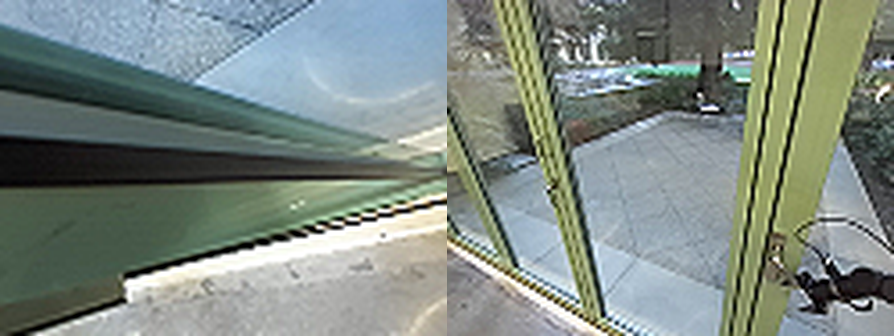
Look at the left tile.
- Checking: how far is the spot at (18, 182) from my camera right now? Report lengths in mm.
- 134 millimeters
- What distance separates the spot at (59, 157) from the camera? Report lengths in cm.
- 14.2 centimeters
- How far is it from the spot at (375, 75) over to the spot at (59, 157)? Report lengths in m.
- 0.940 meters
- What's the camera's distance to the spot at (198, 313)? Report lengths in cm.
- 121.7 centimeters
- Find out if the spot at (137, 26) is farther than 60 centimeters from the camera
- yes
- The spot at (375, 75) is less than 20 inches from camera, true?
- no
